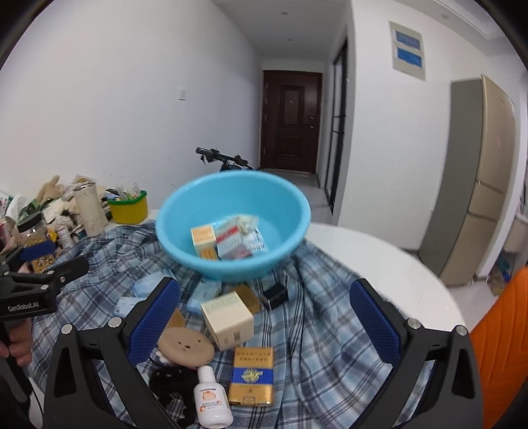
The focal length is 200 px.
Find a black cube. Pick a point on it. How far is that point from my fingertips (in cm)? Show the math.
Where the fingertips would meet: pixel (264, 276), depth ≈ 12.9 cm
Black cube: pixel (276, 297), depth ≈ 32.2 cm
Forward = object depth - fingertip depth = 32.2 - 12.9 = 19.3 cm
Right of the fingertips ≈ 2.1 cm
Down from the fingertips ≈ 9.2 cm
Distance = √(forward² + right² + down²) = √(19.3² + 2.1² + 9.2²) = 21.5 cm
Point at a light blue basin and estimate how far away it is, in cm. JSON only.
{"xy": [185, 211], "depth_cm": 45.4}
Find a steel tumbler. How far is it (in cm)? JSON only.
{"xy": [89, 210], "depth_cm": 43.9}
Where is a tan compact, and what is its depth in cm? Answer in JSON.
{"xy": [186, 346], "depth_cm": 22.7}
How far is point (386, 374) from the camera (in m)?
0.196
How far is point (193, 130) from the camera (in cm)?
149.6
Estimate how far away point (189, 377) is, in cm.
18.0
